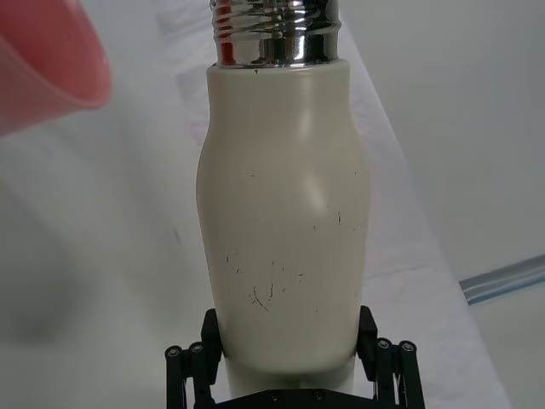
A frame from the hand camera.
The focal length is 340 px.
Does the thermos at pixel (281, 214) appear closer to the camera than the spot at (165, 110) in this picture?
yes
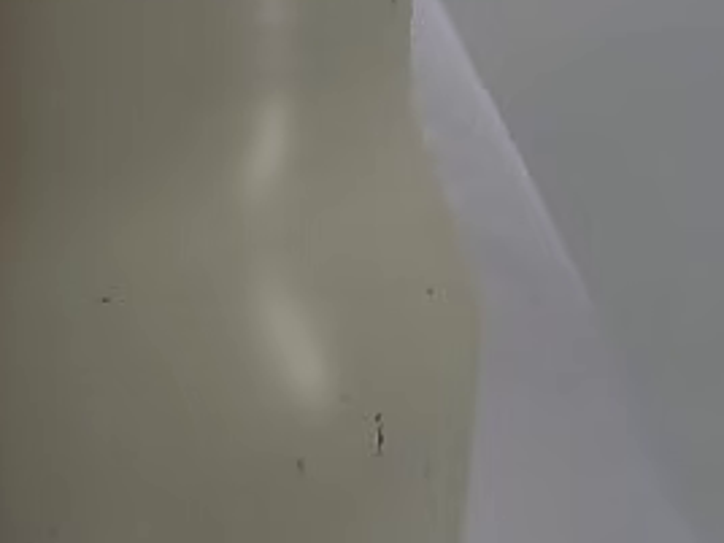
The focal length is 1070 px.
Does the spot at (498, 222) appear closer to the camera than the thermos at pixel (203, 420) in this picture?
no
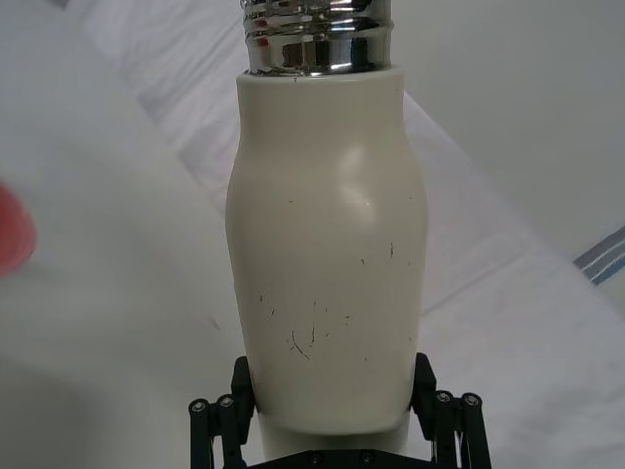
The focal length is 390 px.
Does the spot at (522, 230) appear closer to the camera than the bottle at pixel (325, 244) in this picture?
no
